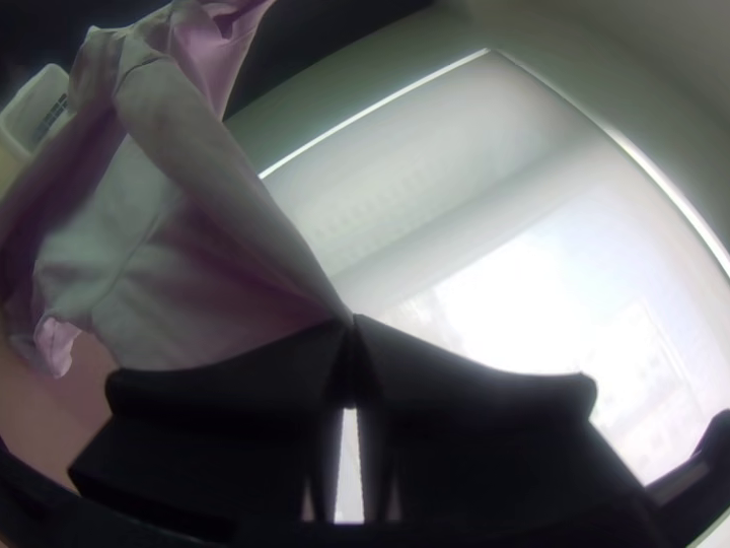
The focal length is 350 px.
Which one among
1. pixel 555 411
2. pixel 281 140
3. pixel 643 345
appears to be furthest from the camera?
pixel 281 140

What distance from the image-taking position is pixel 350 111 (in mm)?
1156

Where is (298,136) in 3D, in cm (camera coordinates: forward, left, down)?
(120.0, 24.5, -50.4)

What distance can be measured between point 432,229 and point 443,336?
27.3 cm

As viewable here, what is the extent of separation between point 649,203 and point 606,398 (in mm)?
482

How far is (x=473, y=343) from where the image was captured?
2.359 ft

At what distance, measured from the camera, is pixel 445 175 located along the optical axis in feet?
2.988

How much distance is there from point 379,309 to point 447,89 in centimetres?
77.3

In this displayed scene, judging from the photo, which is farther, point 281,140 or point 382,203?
point 281,140

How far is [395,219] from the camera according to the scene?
2.986 ft

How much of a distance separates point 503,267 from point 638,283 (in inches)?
13.14

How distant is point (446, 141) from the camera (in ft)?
3.126

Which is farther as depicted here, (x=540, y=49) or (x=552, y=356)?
(x=540, y=49)

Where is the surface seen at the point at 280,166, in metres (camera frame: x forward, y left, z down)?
(1.167, 0.300, -0.375)

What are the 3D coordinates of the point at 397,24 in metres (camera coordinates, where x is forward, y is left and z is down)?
(1.320, -0.166, -1.152)

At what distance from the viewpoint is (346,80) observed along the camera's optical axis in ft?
4.107

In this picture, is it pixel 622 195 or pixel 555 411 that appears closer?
pixel 555 411

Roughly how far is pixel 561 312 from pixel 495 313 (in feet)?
0.490

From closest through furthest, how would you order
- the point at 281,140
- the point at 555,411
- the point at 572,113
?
the point at 555,411 < the point at 572,113 < the point at 281,140

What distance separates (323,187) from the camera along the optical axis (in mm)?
1050

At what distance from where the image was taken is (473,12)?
3.792 ft

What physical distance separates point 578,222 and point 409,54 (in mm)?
951

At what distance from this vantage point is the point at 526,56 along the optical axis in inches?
37.14
